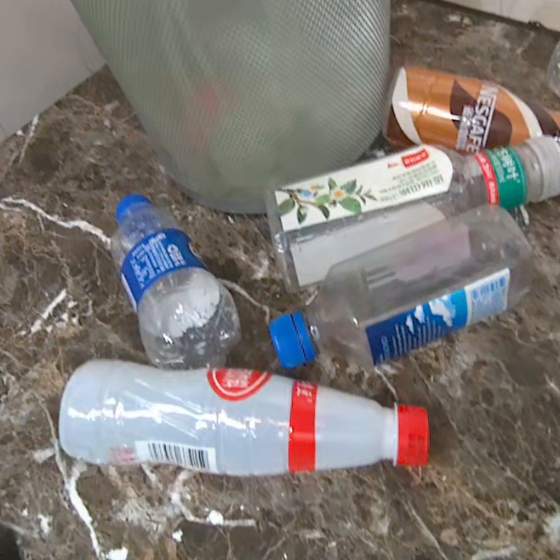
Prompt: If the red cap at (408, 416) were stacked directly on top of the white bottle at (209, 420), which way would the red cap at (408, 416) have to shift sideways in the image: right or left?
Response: left

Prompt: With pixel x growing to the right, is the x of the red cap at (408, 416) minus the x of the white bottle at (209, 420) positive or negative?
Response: positive

